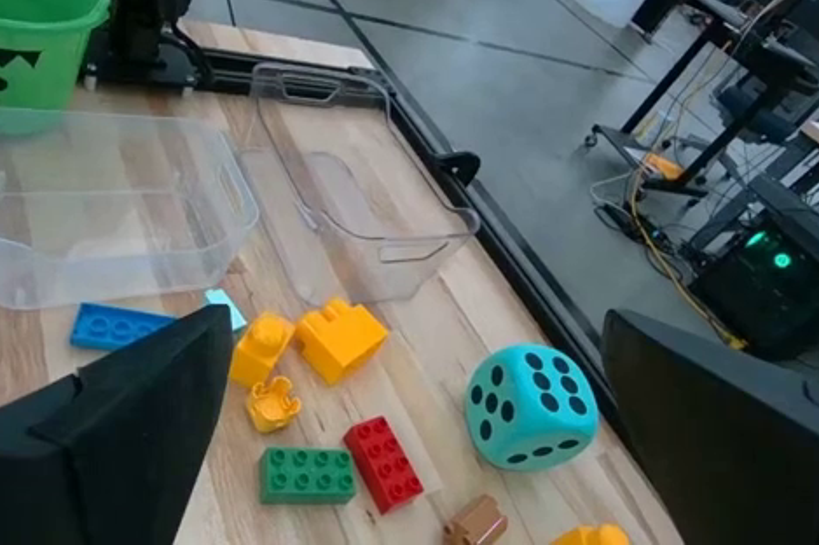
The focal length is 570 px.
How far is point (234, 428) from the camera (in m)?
0.417
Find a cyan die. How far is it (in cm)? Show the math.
Position in the image: (531, 413)
Edges: (468, 428), (589, 387)
Apparent size = √((589 − 468)² + (428 − 387)²) = 128 px
Physical size ≈ 10.9 cm
Depth = focal length × physical size ÷ apparent size = 570 × 10.9 ÷ 128 = 48.5 cm
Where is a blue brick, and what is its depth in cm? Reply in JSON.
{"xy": [109, 327], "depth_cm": 41.8}
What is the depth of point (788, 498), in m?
0.066
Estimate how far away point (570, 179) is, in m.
3.348
